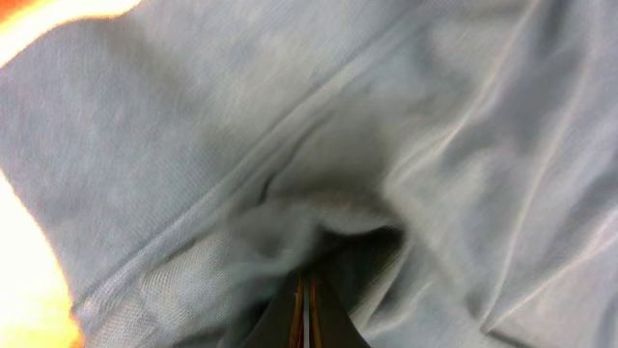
Q1. I need to know: is point (382, 34) nearer the camera than point (57, 115) is? (Y/N)
A1. N

Q2. Which is the more faraway one, the shirt seen at (291, 127) or point (494, 159)?
A2. Point (494, 159)

Q3. What distance separates the shirt seen at (291, 127) from point (447, 115)? Roughly is fine.
A3. 8 cm

